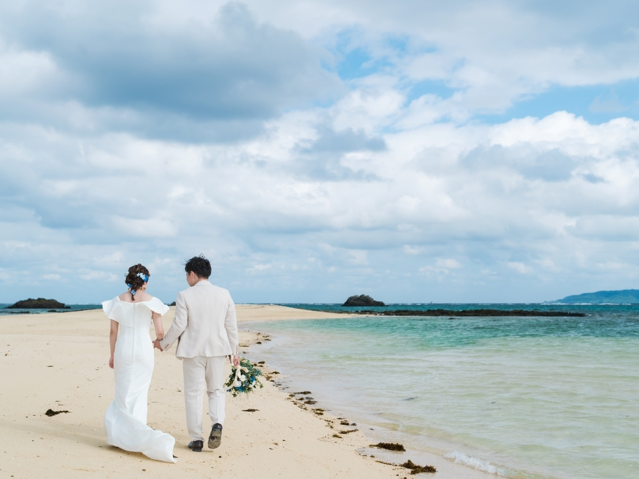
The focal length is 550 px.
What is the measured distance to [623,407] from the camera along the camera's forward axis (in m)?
9.38

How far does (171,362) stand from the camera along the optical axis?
13.8 m

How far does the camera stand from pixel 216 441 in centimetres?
579

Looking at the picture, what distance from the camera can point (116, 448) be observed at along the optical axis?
5498mm

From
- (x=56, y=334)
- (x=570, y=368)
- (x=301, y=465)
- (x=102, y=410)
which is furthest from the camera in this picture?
(x=56, y=334)

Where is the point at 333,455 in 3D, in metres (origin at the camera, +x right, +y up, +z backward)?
(0.16, -2.48, -6.25)

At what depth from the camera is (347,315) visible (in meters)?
58.9

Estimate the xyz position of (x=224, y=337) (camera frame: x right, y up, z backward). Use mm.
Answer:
(-1033, -1064, -5916)

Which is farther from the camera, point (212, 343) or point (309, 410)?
point (309, 410)

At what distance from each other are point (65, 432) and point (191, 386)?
1.56 meters

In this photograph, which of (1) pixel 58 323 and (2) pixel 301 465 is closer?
(2) pixel 301 465

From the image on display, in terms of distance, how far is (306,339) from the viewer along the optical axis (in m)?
25.3

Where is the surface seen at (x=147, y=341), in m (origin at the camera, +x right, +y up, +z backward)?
(-1.80, -1.07, -5.68)

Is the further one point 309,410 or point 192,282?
point 309,410

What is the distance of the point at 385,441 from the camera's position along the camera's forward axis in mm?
7294

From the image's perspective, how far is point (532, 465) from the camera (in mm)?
6378

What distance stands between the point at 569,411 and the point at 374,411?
317 centimetres

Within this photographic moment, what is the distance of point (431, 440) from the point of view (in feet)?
24.3

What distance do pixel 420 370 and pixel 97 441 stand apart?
32.0 feet

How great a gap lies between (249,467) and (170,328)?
1.64 m

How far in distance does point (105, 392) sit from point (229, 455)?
12.2ft

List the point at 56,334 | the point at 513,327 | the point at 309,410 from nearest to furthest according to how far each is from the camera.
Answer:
the point at 309,410
the point at 56,334
the point at 513,327

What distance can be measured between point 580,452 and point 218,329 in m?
4.75
